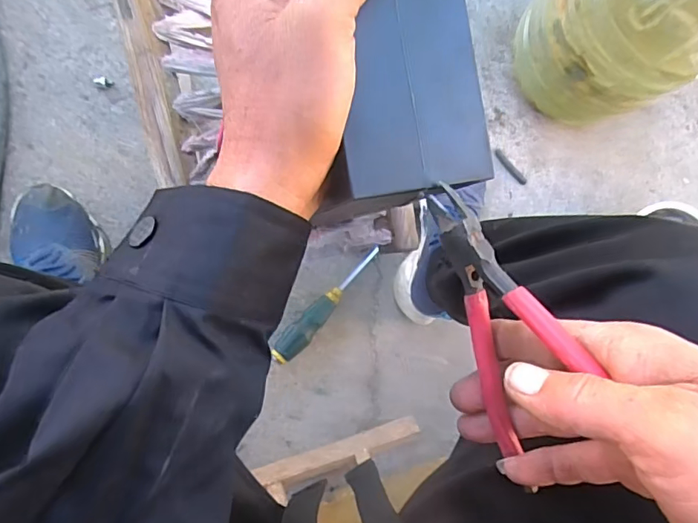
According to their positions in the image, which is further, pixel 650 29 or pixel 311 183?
pixel 650 29

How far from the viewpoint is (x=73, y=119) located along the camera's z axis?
2.290ft

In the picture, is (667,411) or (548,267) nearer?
(667,411)

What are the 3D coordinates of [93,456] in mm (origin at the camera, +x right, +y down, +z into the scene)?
(-88, 67, 177)

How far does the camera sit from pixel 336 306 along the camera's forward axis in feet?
2.428

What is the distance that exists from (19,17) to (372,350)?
663mm

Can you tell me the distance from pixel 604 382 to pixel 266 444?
0.626m

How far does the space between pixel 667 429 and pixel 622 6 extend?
566 mm

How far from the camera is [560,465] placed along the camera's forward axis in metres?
0.238

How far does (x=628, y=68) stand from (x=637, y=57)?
20 millimetres

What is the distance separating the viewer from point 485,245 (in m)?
0.228

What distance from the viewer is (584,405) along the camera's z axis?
178 millimetres

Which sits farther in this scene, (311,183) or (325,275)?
(325,275)

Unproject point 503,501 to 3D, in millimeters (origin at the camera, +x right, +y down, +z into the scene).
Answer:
(103, 159, 342)

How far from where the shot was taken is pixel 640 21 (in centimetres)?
55.7

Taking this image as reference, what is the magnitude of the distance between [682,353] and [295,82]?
0.551 feet

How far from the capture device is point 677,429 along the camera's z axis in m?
0.155

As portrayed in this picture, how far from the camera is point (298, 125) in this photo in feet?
0.661

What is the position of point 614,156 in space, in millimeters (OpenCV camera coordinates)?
(435, -172, 843)

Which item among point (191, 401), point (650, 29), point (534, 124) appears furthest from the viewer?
point (534, 124)

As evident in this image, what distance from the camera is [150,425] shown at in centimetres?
18.3

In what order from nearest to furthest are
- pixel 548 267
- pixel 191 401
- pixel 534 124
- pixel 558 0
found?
1. pixel 191 401
2. pixel 548 267
3. pixel 558 0
4. pixel 534 124

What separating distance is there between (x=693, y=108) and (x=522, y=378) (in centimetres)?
87.9
